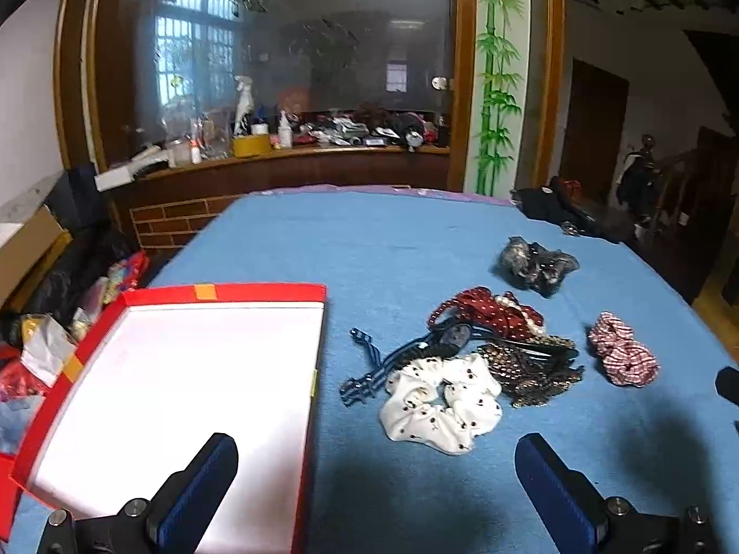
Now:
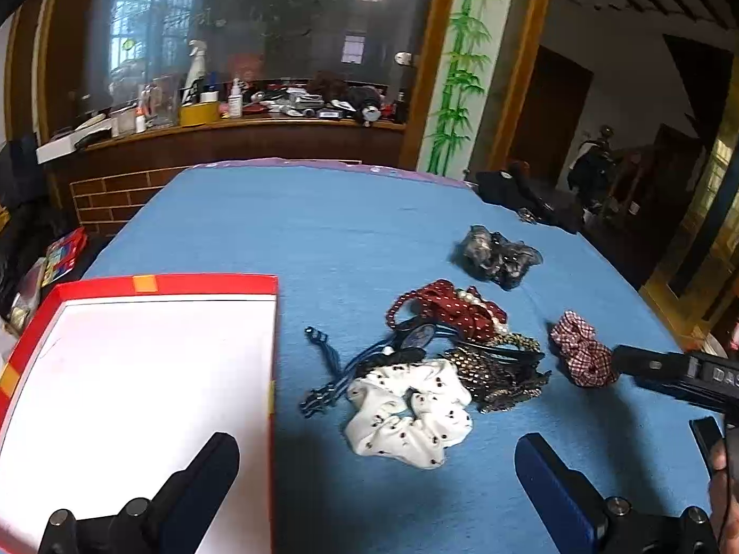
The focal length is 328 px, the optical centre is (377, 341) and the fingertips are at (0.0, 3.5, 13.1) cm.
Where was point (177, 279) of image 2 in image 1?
[234, 288]
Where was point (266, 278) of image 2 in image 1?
[316, 286]
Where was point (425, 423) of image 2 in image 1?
[455, 410]
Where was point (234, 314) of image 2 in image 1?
[285, 319]
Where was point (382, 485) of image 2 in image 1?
[412, 469]
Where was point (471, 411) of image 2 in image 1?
[503, 403]
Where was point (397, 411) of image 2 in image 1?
[429, 399]
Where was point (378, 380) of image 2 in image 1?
[413, 372]
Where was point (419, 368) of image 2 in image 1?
[452, 361]
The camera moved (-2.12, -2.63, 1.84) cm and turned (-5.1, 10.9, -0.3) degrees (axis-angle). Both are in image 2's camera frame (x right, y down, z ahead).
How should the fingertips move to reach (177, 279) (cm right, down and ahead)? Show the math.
Same point in image 1: (234, 288)
Lens distortion: too large to triangulate
Depth ~ 25.9 cm
Right of the camera ~ -18.6 cm
Down from the camera ~ -5.8 cm
From the fingertips = (right, down, depth) - fingertips = (-18.6, -5.8, 25.9) - (0.0, 3.5, 13.1) = (-18.6, -9.3, 12.8) cm
Between the fingers? no
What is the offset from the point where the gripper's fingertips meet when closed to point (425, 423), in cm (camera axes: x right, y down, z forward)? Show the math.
Same point in image 1: (455, 410)
Lens distortion: small
Without the rotation = (455, 410) rotated by (5.1, -10.9, 0.3) degrees = (390, 379)
Shift in y = 379 - 423 = -44 px
Pixels from centre = 379 - 341 = 38 px
Depth = (focal length * move down - pixels from centre * move ahead) / shift = (328 * (-2.63) - 38 * 1.84) / (-44) = (-862.64 - 69.92) / (-44) = -932.56 / (-44) = 21.2 cm
Right of the camera = (x - centre x) * depth / focal length = (425 - 377) * 21.2 / 328 = 3.1 cm
Down from the camera = (y - centre y) * depth / focal length = (423 - 341) * 21.2 / 328 = 5.3 cm
From the fingertips = (right, down, depth) - fingertips = (3.1, 5.3, 21.2) - (0.0, 3.5, 13.1) = (3.1, 1.8, 8.1) cm
Between the fingers? no
